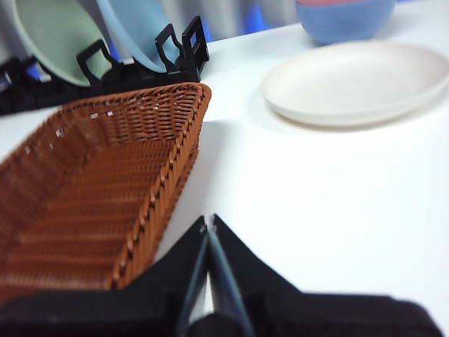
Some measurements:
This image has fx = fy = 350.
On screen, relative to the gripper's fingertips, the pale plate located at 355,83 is higher.
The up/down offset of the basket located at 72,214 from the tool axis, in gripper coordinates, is 3.8in down.
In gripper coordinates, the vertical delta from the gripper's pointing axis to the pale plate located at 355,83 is 0.2in up.
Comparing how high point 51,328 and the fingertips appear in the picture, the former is lower.
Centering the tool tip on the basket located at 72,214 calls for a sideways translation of 5.1in to the left.
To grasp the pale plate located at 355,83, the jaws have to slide right.
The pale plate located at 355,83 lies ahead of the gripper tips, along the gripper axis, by 12.2in.
